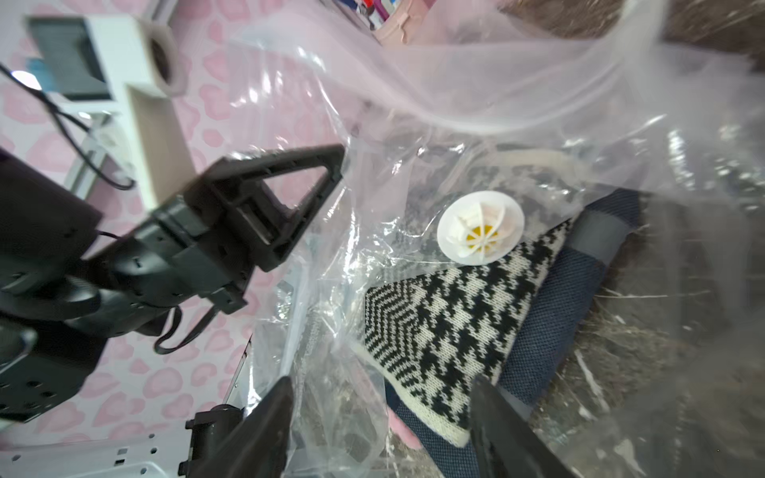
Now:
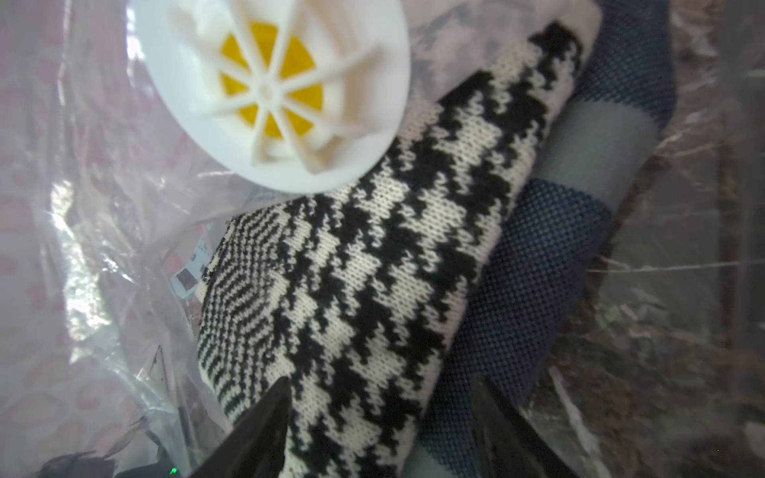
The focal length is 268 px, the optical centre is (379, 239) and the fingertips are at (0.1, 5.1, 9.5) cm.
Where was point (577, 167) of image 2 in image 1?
[588, 241]
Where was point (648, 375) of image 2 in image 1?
[629, 352]
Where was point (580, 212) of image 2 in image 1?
[588, 265]
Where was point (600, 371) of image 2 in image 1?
[603, 351]
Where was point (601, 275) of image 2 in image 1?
[605, 299]
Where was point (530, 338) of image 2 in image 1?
[562, 326]
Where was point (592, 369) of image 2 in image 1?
[599, 350]
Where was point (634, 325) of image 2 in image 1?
[622, 326]
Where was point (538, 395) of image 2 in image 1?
[568, 366]
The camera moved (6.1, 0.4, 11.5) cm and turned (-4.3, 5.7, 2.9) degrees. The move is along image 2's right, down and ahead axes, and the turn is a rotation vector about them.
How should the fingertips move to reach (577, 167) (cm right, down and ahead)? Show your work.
In image 1: (588, 241)
Lens distortion: small
Without the rotation = (588, 241) rotated by (4.3, -5.7, -2.9) degrees = (548, 212)
Disparity in y = 212 - 167 = 45 px
Pixels from centre = 212 - 239 = -27 px
Depth = (focal length * move down - pixels from centre * move ahead) / disparity = (268 * 0.4 - (-27) * 11.5) / 45 = (107.2 - (-310.5)) / 45 = 417.7 / 45 = 9.3 cm
Right of the camera = (x - centre x) * depth / focal length = (577 - 379) * 9.3 / 268 = 6.9 cm
Down from the camera = (y - centre y) * depth / focal length = (167 - 239) * 9.3 / 268 = -2.5 cm
From the fingertips = (right, down, depth) - fingertips = (6.9, -2.5, 9.3) - (0.1, 5.1, 9.5) = (6.8, -7.6, -0.2) cm
Would closing now pinch that exact spot? no
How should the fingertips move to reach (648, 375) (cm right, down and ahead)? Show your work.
In image 1: (629, 352)
Lens distortion: small
Without the rotation = (629, 352) rotated by (4.3, -5.7, -2.9) degrees = (582, 310)
Disparity in x = 582 - 648 = -66 px
Pixels from centre = 582 - 379 = 203 px
Depth = (focal length * move right - pixels from centre * move ahead) / disparity = (268 * 6.1 - 203 * 11.5) / (-66) = (1634.8 - 2334.5) / (-66) = -699.7 / (-66) = 10.6 cm
Right of the camera ≈ 10.7 cm
Down from the camera ≈ 5.0 cm
From the fingertips = (right, down, depth) - fingertips = (10.7, 5.0, 10.6) - (0.1, 5.1, 9.5) = (10.6, -0.1, 1.1) cm
Would closing now pinch that exact spot? no
